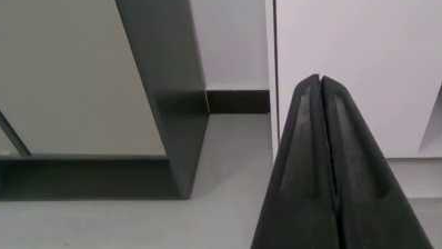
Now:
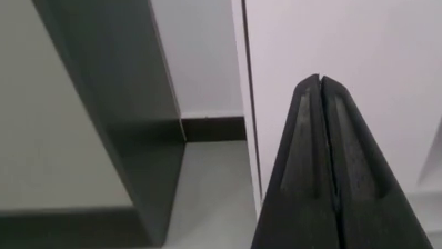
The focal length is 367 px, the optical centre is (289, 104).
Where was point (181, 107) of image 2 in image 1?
[207, 79]
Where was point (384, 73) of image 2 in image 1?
[391, 39]
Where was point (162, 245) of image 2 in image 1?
[188, 198]
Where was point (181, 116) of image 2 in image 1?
[206, 88]
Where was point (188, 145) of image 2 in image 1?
[211, 116]
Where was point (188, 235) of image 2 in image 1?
[211, 191]
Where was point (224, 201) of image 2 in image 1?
[244, 165]
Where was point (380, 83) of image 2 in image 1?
[387, 48]
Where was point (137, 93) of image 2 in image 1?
[173, 59]
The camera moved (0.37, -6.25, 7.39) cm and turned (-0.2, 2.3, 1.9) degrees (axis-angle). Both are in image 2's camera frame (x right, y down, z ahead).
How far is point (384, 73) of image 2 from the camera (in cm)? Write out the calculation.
Match in image 1: (391, 39)
Lens distortion: small
Corrected for the turn = (391, 39) rotated by (0.2, -2.3, -1.9) degrees = (373, 35)
Parallax in y = 35 − 73 = -38 px
Pixels from centre = 35 − 104 = -69 px
Depth = (focal length × move down − pixels from centre × move ahead) ÷ parallax = (367 × (-6.25) − (-69) × 7.39) ÷ (-38) = (-2293.75 − (-509.91)) ÷ (-38) = -1783.84 ÷ (-38) = 46.9 cm
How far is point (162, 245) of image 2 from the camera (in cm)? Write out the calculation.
Match in image 1: (188, 198)
Lens distortion: small
Corrected for the turn = (188, 198) rotated by (0.2, -2.3, -1.9) degrees = (175, 201)
Parallax in y = 201 − 245 = -44 px
Pixels from centre = 201 − 104 = 97 px
Depth = (focal length × move down − pixels from centre × move ahead) ÷ parallax = (367 × (-6.25) − 97 × 7.39) ÷ (-44) = (-2293.75 − 716.83) ÷ (-44) = -3010.58 ÷ (-44) = 68.4 cm
